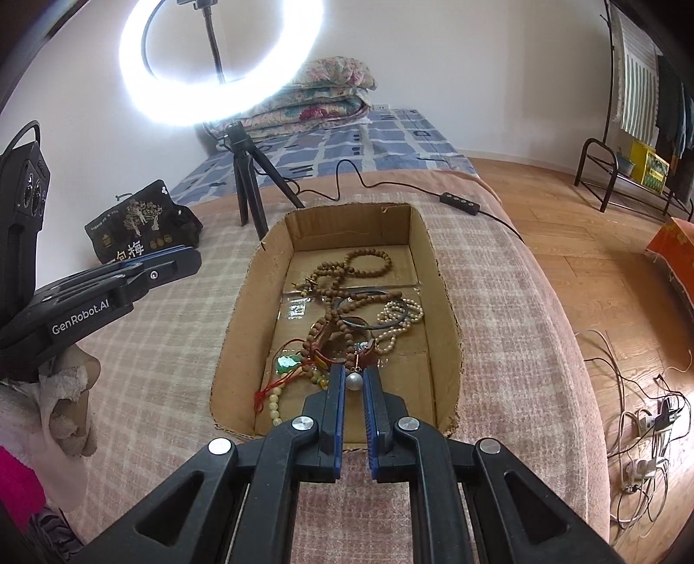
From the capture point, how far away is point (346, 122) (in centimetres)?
93.3

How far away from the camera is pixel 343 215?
12.57 inches

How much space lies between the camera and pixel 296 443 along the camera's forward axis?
0.215 ft

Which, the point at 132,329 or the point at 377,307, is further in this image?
the point at 132,329

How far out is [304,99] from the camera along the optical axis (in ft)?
2.749

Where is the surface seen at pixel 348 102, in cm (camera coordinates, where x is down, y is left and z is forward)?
(-80.8, 0.1, 86.3)

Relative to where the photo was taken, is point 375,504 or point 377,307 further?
point 377,307

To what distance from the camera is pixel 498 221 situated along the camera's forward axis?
1.190 ft

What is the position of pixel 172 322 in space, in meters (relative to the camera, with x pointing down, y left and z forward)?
(0.029, 0.241, 0.307)

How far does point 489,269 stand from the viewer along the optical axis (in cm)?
29.7

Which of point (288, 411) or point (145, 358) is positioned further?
point (145, 358)

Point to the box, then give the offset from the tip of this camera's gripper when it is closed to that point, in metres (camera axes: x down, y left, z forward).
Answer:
(447, 304), offset (-0.034, -0.075, 0.069)

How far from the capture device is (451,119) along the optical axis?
123.6 cm

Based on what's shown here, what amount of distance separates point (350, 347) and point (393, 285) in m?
0.106

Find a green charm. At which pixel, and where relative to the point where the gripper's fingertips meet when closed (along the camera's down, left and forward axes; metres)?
[289,362], offset (0.020, 0.056, 0.109)

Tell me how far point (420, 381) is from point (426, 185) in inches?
15.21

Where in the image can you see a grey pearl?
[355, 382]

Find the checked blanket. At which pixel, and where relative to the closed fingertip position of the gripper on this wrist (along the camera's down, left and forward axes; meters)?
(174, 339), offset (0.012, 0.226, 0.158)

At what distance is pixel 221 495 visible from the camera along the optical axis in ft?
0.151

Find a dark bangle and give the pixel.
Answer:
[373,310]

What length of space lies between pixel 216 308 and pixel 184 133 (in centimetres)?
102.1

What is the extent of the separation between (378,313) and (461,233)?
0.617 ft
